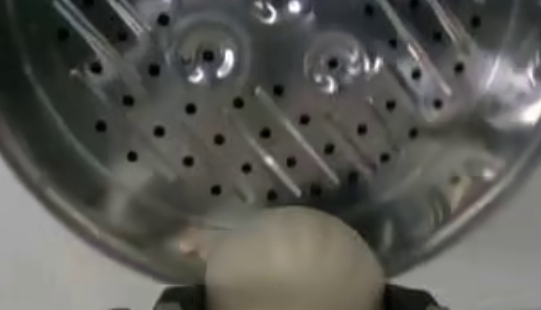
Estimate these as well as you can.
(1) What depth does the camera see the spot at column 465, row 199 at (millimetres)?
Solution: 300
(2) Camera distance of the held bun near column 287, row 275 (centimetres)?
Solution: 22.6
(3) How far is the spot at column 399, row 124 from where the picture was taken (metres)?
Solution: 0.344
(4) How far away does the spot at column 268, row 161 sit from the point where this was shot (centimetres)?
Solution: 34.3
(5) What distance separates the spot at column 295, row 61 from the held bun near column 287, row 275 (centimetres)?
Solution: 14.2
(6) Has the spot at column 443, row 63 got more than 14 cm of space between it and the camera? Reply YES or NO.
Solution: YES
